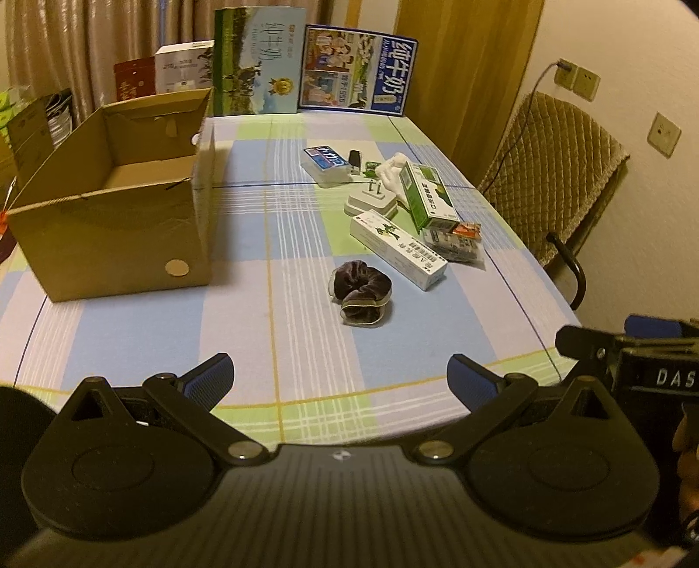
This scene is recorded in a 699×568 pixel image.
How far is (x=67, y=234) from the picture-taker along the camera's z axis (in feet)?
0.74

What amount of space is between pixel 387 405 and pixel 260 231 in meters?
0.27

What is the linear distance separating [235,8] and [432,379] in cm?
76.2

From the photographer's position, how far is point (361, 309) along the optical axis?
1.046 feet

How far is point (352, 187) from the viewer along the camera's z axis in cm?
51.5

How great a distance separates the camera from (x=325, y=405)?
10.24 inches

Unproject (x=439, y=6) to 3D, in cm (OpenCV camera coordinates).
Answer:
(27.7, -76.3, 64.9)

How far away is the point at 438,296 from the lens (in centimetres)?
36.5

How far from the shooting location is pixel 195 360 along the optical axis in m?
0.27

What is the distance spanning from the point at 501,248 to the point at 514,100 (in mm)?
845

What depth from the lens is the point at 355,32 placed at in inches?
24.43

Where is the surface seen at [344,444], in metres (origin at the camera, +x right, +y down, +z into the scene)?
(0.002, 0.134, 0.239)

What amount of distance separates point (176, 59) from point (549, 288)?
84.4 cm

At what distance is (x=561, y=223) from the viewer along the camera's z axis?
2.483 feet

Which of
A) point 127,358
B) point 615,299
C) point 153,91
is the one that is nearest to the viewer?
point 127,358

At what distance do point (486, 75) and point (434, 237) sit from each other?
824mm

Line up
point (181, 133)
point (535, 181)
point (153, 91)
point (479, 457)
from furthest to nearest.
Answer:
1. point (535, 181)
2. point (153, 91)
3. point (181, 133)
4. point (479, 457)

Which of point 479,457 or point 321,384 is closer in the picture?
point 479,457

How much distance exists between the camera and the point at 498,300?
1.222 ft

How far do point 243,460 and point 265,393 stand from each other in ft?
0.71

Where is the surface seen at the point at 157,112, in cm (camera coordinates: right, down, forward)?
(-31.5, -28.3, 44.5)

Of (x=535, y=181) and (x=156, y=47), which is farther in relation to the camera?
(x=156, y=47)
